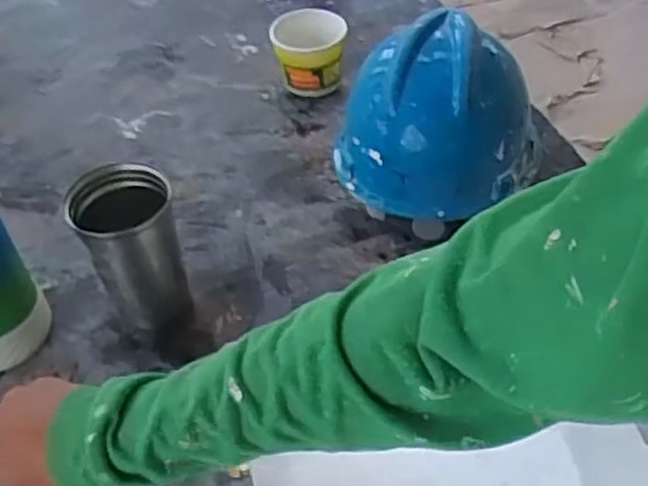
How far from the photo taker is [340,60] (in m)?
0.919

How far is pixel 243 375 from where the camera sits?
17.38 inches

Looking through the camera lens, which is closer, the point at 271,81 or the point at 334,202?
the point at 334,202

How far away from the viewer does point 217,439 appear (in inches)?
17.82

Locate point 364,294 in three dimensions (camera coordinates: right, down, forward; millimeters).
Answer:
(23, 29, 421)

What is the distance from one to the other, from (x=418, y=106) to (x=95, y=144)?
16.26 inches

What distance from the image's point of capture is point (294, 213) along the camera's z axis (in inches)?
31.75

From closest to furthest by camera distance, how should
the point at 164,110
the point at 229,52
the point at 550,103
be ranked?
the point at 164,110, the point at 229,52, the point at 550,103

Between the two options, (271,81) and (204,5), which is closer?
(271,81)

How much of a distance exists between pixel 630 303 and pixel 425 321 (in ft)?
0.410

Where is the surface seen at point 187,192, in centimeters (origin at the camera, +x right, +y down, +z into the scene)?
(-14.9, -5.6, 84.2)

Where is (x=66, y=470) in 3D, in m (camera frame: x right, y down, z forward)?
(-0.155, 0.138, 0.462)

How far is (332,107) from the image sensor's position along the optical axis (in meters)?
0.930

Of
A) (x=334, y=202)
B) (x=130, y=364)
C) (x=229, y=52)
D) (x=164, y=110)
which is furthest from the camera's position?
(x=229, y=52)

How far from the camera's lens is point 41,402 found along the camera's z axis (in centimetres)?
48.7

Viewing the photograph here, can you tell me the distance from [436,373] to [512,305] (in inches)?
2.67

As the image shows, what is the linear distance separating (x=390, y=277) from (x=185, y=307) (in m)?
0.341

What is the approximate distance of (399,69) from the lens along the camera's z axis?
714 mm

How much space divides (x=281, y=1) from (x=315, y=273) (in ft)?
1.704

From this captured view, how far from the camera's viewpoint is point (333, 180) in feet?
2.763

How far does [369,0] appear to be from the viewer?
110.2cm

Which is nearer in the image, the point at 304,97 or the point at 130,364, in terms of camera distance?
the point at 130,364

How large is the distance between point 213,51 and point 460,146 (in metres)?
0.466
